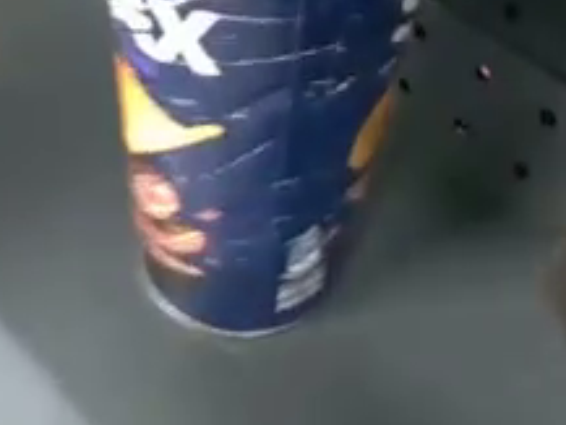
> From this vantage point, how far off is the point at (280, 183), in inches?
8.2 inches
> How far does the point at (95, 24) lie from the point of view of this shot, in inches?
14.0 inches
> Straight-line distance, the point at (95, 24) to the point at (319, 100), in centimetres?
19.8 centimetres
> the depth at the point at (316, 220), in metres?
0.230 metres
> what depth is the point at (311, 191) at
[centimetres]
21.7 centimetres
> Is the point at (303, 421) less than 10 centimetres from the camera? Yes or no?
no
